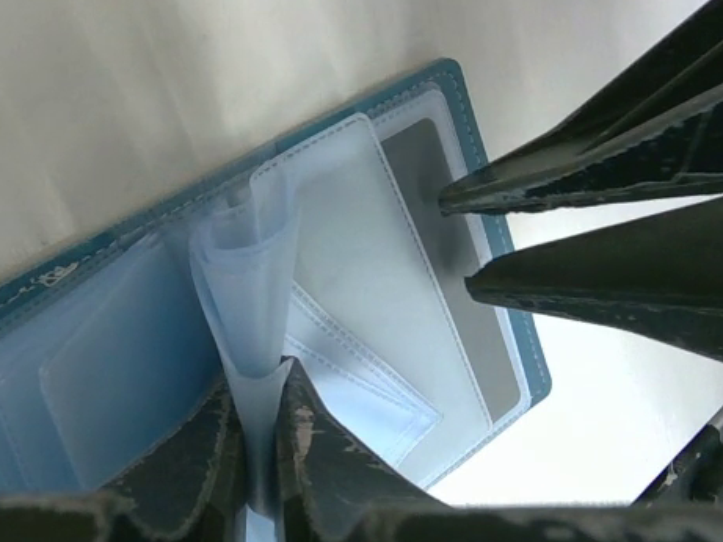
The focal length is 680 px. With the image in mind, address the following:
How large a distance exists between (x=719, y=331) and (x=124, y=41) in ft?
0.392

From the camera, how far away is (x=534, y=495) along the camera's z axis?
0.752ft

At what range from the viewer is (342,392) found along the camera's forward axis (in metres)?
0.164

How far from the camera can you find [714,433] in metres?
0.299

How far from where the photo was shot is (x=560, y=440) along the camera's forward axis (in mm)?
234

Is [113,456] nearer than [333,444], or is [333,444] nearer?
[333,444]

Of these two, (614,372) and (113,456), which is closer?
(113,456)

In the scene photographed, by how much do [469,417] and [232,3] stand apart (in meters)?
0.127

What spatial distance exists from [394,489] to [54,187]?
0.085m

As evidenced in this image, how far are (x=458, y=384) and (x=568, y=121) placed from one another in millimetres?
75

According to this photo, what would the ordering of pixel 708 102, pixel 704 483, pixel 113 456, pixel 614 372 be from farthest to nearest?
pixel 704 483 > pixel 614 372 > pixel 113 456 > pixel 708 102

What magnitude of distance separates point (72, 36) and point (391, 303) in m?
0.094

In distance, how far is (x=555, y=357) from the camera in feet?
0.742

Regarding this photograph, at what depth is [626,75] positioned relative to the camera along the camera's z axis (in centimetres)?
15.4

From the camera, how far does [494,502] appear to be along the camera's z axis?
0.710 ft

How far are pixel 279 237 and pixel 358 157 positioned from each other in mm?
30

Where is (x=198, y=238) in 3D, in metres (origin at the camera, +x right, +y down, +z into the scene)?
(-0.033, -0.007, 0.135)

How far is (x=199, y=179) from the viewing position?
0.461ft

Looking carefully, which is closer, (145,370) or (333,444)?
(333,444)

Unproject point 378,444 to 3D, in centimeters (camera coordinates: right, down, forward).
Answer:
(0.4, 4.5, 17.5)

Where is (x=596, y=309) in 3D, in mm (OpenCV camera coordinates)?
(45, 8, 140)

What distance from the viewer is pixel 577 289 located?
0.464 feet

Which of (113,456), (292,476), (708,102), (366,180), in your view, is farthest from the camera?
(366,180)
